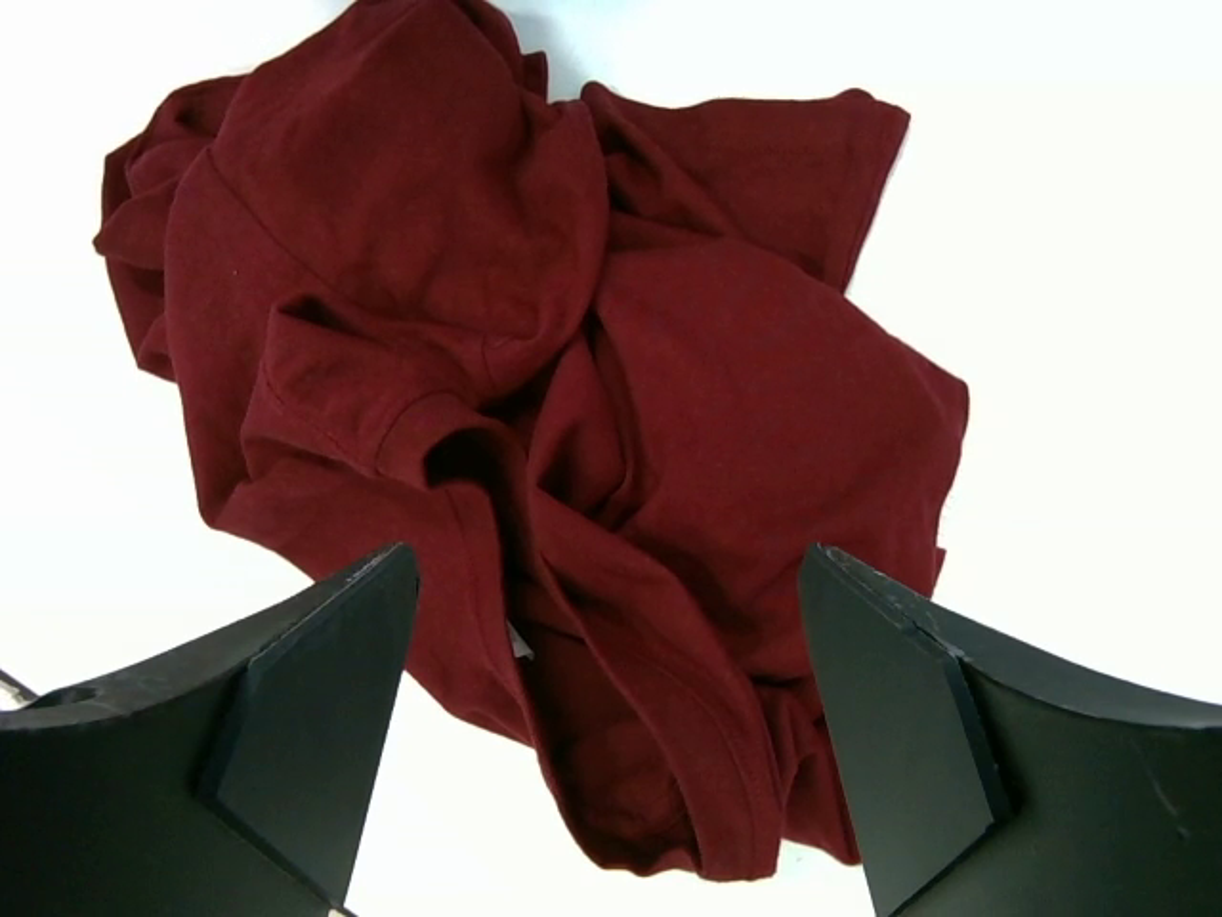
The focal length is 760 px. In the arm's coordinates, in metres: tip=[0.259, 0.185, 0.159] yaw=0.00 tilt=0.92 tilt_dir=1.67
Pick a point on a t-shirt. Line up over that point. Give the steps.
T-shirt: pixel (573, 381)
Where the gripper would land: (656, 534)
Offset right in the picture ≈ -0.028 m
Offset up in the picture ≈ 0.054 m
Picture right, in the arm's axes = (cos(yaw), sin(yaw)) = (cos(0.00), sin(0.00)) = (1.000, 0.000)
Picture up, in the arm's axes = (-sin(yaw), cos(yaw)) = (0.000, 1.000)
Move = offset right · picture right + offset up · picture up = -0.028 · (1.000, 0.000) + 0.054 · (0.000, 1.000) = (-0.028, 0.054) m
Goal = tip + move = (0.259, 0.185) + (-0.028, 0.054) = (0.231, 0.239) m
Length of the move = √((-0.028)² + 0.054²) = 0.061 m
Lined up before moving (within 0.02 m)? 0.061 ≥ 0.02, so no
